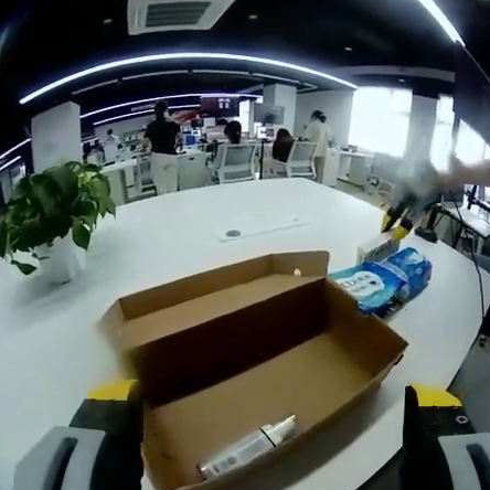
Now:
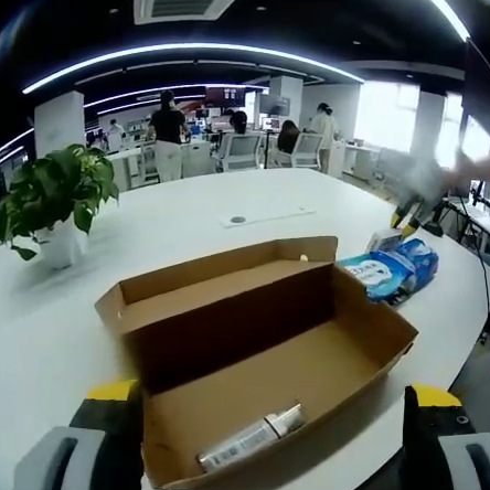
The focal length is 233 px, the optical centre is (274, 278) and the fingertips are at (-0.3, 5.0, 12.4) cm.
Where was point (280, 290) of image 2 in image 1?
[275, 305]
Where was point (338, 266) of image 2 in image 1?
[330, 280]
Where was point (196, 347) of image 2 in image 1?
[196, 361]
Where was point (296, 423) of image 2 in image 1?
[291, 433]
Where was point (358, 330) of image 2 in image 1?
[350, 342]
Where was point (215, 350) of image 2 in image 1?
[214, 364]
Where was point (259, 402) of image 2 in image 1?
[256, 413]
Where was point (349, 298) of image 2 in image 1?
[341, 311]
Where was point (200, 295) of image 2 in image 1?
[198, 311]
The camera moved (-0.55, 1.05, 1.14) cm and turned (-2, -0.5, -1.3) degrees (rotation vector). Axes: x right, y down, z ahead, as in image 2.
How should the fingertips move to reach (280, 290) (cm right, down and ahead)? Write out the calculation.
Match in image 1: (275, 305)
Lens distortion: small
Without the rotation = (275, 305) rotated by (2, 0.5, 1.3) degrees = (277, 297)
Shift in y = 297 - 290 = 7 px, too small to triangulate
Depth: about 28.7 cm
Right of the camera = (x - centre x) * depth / focal length = (280 - 274) * 28.7 / 233 = 0.7 cm
Down from the camera = (y - centre y) * depth / focal length = (290 - 278) * 28.7 / 233 = 1.5 cm
From the fingertips = (right, down, depth) - fingertips = (0.7, 1.5, 28.7) - (-0.3, 5.0, 12.4) = (1.0, -3.5, 16.3) cm
Is that point where the fingertips would close? no
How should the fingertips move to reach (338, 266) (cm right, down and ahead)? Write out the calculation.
Match in image 1: (330, 280)
Lens distortion: small
Without the rotation = (330, 280) rotated by (2, 0.5, 1.3) degrees = (332, 273)
Shift in y = 273 - 266 = 7 px, too small to triangulate
Depth: about 31.0 cm
Right of the camera: about 8.7 cm
Down from the camera: about -1.7 cm
From the fingertips = (right, down, depth) - fingertips = (8.7, -1.7, 31.0) - (-0.3, 5.0, 12.4) = (9.0, -6.7, 18.6) cm
Is that point where the fingertips would close? no
